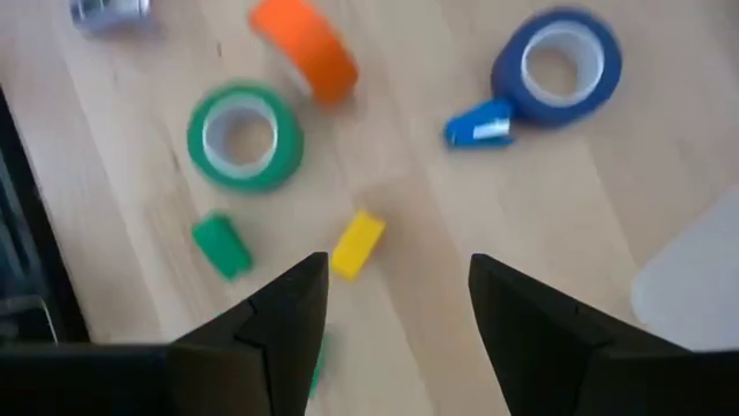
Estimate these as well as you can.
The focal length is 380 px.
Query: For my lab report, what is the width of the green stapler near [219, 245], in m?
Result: 0.022
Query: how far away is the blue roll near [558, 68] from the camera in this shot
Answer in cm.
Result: 22.1
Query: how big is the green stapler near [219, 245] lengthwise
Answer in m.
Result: 0.038
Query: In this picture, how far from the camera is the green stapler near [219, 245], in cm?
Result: 21.4
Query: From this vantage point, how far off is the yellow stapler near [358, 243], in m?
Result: 0.209
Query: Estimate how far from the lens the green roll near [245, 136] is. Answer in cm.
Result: 23.1
